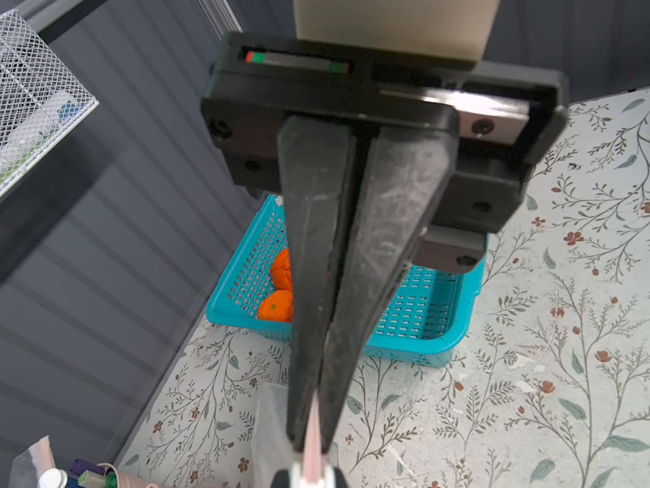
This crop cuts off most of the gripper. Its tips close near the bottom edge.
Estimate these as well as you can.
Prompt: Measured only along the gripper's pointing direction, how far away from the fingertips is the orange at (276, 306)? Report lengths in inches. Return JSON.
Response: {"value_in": 15.0}

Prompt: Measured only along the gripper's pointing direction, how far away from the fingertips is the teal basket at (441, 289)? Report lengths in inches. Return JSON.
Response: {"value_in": 13.6}

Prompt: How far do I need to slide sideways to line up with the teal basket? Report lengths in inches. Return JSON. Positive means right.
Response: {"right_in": 6.9}

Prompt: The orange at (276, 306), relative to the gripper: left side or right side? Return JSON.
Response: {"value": "left"}

